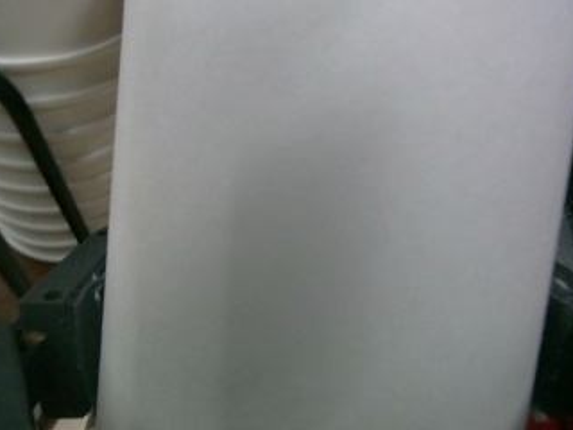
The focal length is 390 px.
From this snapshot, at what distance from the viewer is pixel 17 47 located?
10.6cm

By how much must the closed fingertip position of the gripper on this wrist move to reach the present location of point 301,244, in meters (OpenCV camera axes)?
(0.001, -0.003, -0.059)

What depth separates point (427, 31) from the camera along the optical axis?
5.2cm

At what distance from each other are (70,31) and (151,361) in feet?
0.34

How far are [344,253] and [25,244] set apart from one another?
0.607 ft

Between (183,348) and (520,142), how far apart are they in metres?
0.06

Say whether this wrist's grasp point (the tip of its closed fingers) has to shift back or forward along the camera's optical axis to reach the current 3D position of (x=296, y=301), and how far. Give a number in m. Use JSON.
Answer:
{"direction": "back", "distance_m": 0.058}

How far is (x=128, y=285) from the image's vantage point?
59mm

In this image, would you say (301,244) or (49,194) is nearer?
(301,244)

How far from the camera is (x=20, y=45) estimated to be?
0.11m

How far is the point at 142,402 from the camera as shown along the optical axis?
0.06m

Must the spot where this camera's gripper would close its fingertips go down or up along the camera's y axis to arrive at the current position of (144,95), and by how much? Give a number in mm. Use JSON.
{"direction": "up", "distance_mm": 25}

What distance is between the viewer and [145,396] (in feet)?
0.20

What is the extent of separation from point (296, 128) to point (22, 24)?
10.0 cm

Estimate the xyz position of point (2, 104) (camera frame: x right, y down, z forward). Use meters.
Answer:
(-0.085, -0.033, 0.110)

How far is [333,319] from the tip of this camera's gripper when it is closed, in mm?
59

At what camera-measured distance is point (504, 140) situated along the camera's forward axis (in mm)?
55

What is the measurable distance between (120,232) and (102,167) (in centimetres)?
11.1

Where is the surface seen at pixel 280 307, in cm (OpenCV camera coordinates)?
(-0.1, 1.3, 5.6)

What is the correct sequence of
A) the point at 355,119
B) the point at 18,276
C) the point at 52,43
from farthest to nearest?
the point at 18,276 > the point at 52,43 > the point at 355,119

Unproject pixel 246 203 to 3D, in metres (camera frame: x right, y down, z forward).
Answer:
(-0.006, -0.002, 0.054)

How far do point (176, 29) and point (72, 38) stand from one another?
0.273ft

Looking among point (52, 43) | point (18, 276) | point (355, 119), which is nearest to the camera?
point (355, 119)

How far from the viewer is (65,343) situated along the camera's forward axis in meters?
0.06

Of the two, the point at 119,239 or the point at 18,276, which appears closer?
the point at 119,239

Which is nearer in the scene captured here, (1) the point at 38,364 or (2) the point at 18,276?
(1) the point at 38,364

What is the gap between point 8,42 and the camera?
10.4cm
